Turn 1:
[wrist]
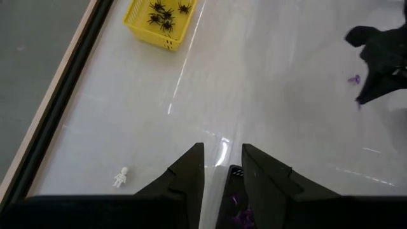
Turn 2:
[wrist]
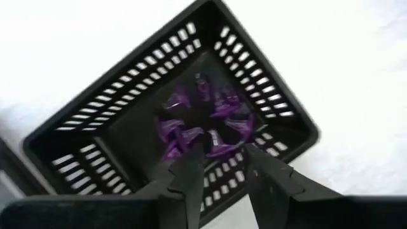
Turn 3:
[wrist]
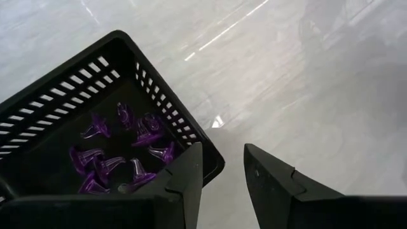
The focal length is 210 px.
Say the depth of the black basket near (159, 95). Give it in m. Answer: 0.150
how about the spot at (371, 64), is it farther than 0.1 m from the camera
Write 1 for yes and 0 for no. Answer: 1
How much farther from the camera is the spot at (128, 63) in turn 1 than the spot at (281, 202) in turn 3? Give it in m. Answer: 0.345
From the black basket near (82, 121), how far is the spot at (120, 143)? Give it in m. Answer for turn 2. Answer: 0.041
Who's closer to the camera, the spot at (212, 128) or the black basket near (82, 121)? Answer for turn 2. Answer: black basket near (82, 121)
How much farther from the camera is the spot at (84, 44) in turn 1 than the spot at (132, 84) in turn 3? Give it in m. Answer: 0.219
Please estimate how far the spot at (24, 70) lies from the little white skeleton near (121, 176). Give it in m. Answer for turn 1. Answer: 1.290
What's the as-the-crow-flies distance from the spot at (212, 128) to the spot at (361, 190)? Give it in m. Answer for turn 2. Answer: 0.145
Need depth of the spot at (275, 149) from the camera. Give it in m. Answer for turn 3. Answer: 0.206
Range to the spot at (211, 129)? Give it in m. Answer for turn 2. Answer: 0.178
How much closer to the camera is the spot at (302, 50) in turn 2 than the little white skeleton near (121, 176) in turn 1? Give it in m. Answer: 0.177
